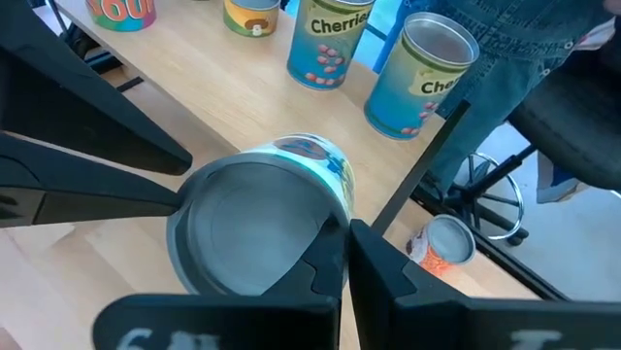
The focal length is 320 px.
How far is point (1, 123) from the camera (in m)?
0.097
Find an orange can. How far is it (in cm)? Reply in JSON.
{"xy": [441, 248], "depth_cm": 37.8}
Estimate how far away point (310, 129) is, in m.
0.307
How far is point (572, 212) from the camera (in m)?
1.623
